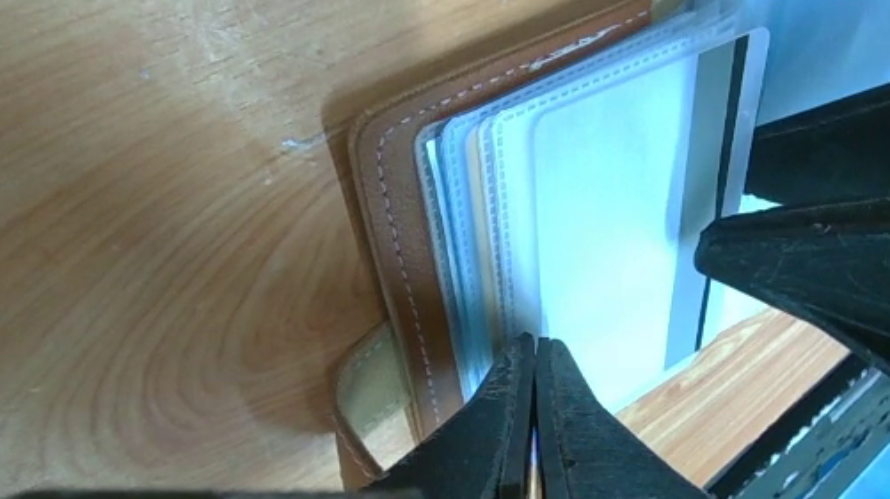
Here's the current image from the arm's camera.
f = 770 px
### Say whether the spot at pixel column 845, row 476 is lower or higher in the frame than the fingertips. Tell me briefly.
The spot at pixel column 845, row 476 is lower in the frame.

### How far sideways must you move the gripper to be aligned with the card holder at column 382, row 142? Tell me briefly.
Should be 0.8 in to the left.

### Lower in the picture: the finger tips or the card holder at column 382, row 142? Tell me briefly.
In the picture, the finger tips appear lower than the card holder at column 382, row 142.

